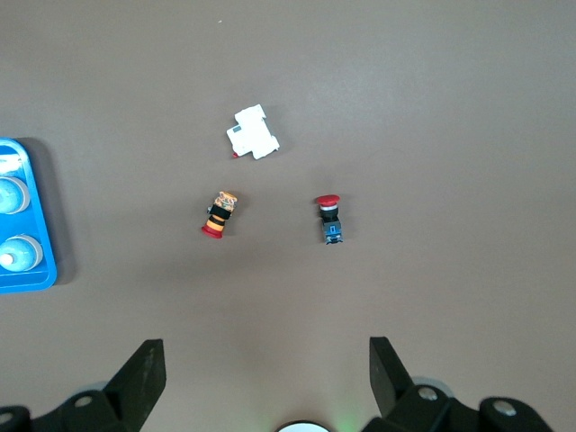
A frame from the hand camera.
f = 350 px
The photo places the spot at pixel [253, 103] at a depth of 570 millimeters.
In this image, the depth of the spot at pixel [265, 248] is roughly 625 millimeters.
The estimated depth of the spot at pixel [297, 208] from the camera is 608 millimeters.
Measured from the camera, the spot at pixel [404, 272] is 635 millimeters away.
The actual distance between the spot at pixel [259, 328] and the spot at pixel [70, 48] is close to 573 millimeters.
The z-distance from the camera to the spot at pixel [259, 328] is 660 millimeters.
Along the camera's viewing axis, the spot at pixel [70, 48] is 551 millimeters out.
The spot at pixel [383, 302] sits 648 millimeters from the camera.
